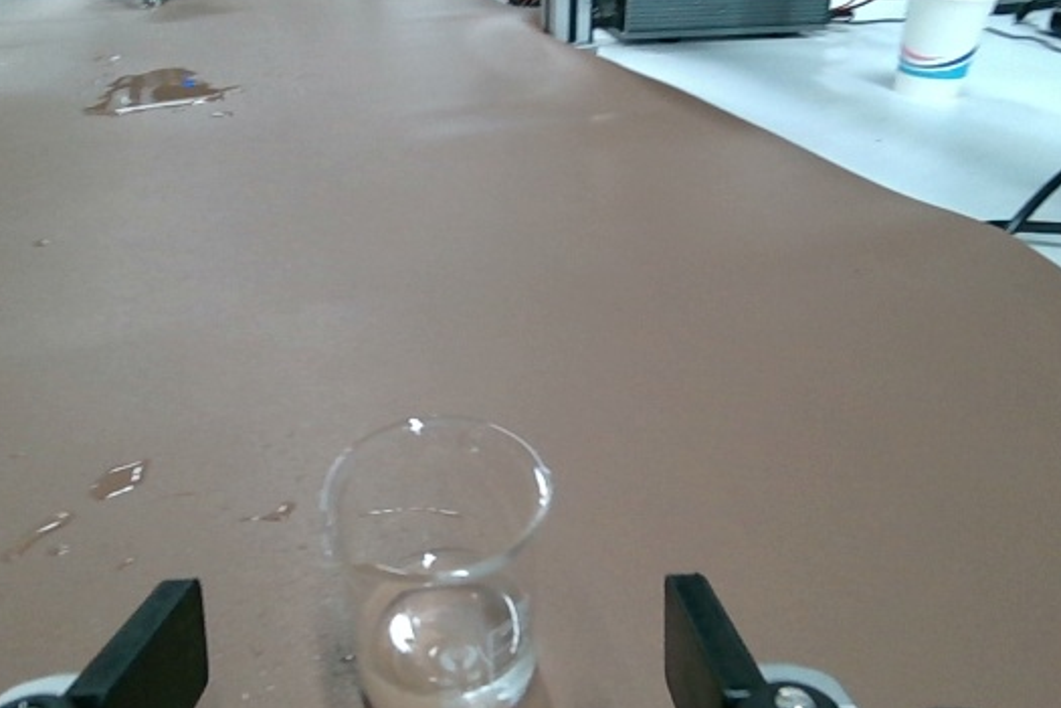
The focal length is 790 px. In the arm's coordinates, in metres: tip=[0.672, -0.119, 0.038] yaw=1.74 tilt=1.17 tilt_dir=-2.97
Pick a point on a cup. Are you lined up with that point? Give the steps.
Cup: at (435, 605)
Spot straight below the gripper: (444, 691)
Error right in the image ~ -0.004 m
Error up in the image ~ 0.029 m
Image right, in the arm's axes = (cos(yaw), sin(yaw)) = (cos(1.74), sin(1.74)) = (-0.168, 0.986)
Image up, in the arm's axes = (-sin(yaw), cos(yaw)) = (-0.986, -0.168)
Move = error right * image right + error up * image up = -0.004 * (-0.168, 0.986) + 0.029 * (-0.986, -0.168) = (-0.028, -0.009) m
Target = tip + move = (0.672, -0.119) + (-0.028, -0.009) = (0.644, -0.128) m
Length of the move = sqrt((-0.028)**2 + (-0.009)**2) = 0.029 m
Lined up (within 0.02 m)? 0.029 >= 0.02, so no
